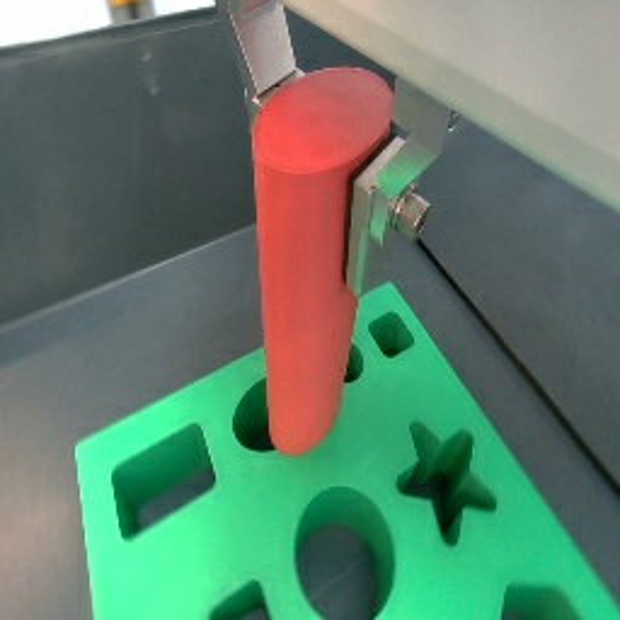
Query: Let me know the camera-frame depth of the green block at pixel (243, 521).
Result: ~20.2 cm
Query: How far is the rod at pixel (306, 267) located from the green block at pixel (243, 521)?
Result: ~12.8 cm
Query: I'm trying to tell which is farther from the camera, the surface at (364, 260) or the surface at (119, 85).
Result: the surface at (119, 85)
